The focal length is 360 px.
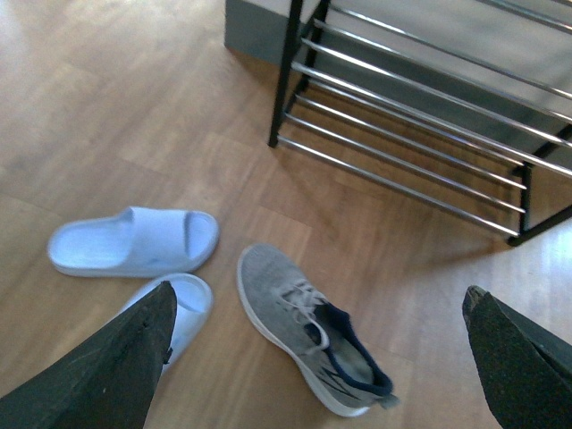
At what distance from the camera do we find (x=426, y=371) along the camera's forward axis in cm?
52.3

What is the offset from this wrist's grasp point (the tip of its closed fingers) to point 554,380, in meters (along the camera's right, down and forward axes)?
(0.043, 0.010, -0.033)

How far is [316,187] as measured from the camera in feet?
2.115

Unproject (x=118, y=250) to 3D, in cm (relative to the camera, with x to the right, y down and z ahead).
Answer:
(-24.0, 4.5, 51.1)

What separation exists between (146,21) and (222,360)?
75.6cm

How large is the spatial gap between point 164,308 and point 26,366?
0.502m

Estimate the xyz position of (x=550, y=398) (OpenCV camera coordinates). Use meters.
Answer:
(0.052, 0.035, 0.070)

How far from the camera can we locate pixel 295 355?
0.477 metres

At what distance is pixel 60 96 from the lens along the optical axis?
668mm

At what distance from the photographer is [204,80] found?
73.3 centimetres

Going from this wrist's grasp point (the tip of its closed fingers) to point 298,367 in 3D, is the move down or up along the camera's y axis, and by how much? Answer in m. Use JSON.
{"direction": "down", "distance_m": 0.184}

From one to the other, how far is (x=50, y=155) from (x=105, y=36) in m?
0.331

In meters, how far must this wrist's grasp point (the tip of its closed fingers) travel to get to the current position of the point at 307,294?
0.402

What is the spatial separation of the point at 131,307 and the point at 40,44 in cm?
88.6

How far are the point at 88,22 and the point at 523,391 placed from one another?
3.214ft

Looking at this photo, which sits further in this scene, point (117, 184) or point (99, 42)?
point (99, 42)

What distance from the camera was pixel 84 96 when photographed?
676 millimetres

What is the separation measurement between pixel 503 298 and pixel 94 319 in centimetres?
63.9

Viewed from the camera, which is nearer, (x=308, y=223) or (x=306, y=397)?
(x=306, y=397)

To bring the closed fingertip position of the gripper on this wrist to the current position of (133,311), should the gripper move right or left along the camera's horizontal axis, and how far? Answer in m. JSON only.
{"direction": "left", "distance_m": 0.045}

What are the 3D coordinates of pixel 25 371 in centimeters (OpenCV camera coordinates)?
(-33.2, 19.4, 45.2)

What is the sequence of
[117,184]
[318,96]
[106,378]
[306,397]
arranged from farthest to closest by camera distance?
[318,96] > [117,184] > [306,397] > [106,378]

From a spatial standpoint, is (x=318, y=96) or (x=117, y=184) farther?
(x=318, y=96)

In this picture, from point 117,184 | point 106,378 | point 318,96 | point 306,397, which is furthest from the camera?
point 318,96

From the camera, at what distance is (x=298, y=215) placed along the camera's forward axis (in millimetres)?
612

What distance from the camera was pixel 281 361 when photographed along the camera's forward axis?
49.7cm

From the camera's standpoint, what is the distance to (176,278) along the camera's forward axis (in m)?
0.510
